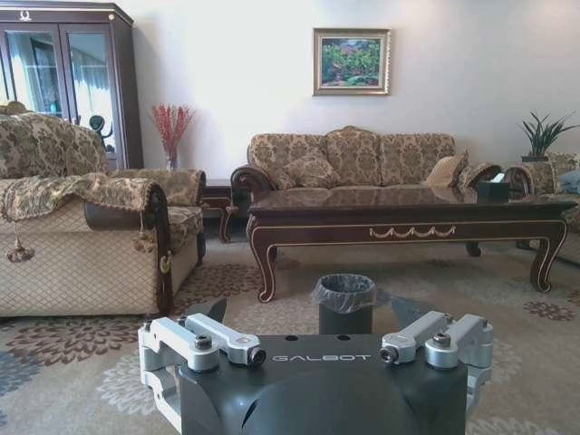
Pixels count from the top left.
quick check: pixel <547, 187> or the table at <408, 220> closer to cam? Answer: The table at <408, 220>
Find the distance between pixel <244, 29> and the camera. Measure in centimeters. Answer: 351.7 cm
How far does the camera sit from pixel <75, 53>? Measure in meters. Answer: 3.153 m
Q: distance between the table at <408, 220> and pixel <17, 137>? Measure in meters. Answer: 1.865 m
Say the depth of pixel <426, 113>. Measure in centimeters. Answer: 375.7 cm
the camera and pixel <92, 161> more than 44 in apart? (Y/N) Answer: Y
